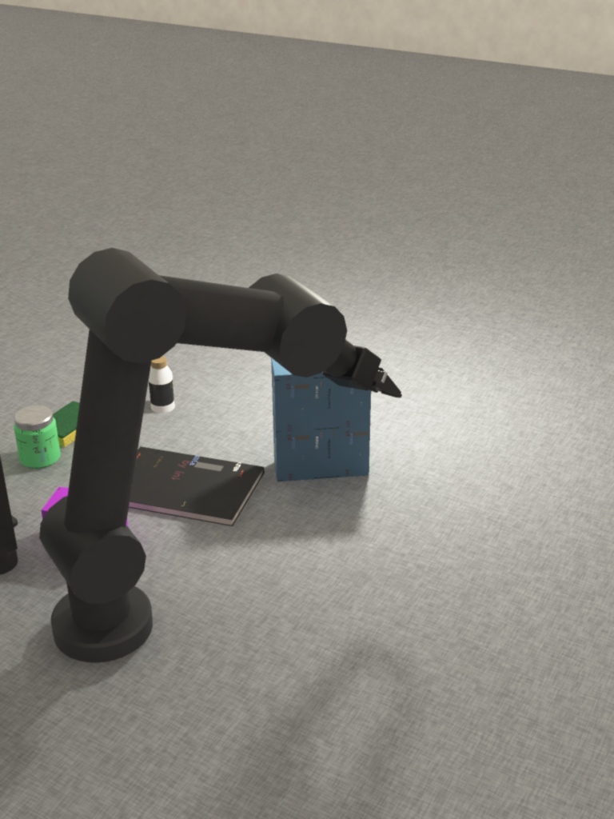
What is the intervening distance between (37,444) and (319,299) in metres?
0.682

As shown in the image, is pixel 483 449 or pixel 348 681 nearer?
pixel 348 681

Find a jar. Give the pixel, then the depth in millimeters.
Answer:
[36,437], 1870 millimeters

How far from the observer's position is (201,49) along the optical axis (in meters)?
4.734

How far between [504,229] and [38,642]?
5.954 ft

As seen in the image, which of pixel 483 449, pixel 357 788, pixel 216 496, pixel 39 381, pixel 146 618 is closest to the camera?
pixel 357 788

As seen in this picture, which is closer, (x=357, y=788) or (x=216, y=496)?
(x=357, y=788)

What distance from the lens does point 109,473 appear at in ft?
4.546

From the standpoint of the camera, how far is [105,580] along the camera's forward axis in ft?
4.710

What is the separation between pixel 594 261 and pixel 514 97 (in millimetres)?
1554

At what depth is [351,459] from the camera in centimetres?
186.0

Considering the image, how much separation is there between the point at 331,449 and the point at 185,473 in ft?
0.849

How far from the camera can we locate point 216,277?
2621 millimetres

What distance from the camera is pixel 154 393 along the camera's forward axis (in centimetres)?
205.0

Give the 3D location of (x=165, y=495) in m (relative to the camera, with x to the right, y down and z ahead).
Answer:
(-0.240, 0.145, 1.813)

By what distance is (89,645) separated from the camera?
4.842 feet

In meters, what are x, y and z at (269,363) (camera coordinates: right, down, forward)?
(-0.078, -0.096, 2.239)

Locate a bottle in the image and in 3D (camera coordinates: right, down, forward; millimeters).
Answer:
[161, 386], at (-278, -43, 2041)

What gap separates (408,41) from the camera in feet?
15.264
